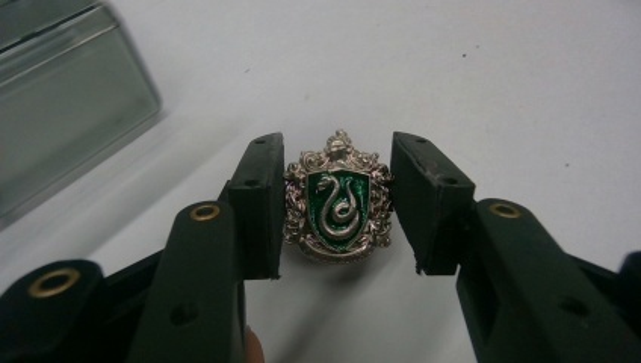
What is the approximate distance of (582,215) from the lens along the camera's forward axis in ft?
0.397

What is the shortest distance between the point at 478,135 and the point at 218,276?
0.120 meters

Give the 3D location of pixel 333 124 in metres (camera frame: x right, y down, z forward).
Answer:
(0.005, -0.023, 0.134)

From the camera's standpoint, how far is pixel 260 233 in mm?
75

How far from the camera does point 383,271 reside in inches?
4.25

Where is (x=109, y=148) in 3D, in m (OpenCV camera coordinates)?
(-0.077, -0.012, 0.119)

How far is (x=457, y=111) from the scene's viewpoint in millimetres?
140

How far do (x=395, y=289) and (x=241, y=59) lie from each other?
116 millimetres

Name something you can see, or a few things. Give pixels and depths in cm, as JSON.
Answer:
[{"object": "crest-shaped metal badge", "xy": [337, 203], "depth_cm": 9.1}]

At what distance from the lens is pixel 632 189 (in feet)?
0.417

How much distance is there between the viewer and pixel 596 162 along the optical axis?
5.18 inches

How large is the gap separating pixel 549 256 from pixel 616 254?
85 millimetres

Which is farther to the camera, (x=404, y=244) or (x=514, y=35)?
(x=514, y=35)

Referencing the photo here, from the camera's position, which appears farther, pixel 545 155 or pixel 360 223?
pixel 545 155

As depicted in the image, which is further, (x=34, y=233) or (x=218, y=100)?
(x=218, y=100)

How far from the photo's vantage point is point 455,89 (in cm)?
14.6

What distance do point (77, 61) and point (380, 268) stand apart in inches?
4.27

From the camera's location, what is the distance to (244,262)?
75mm
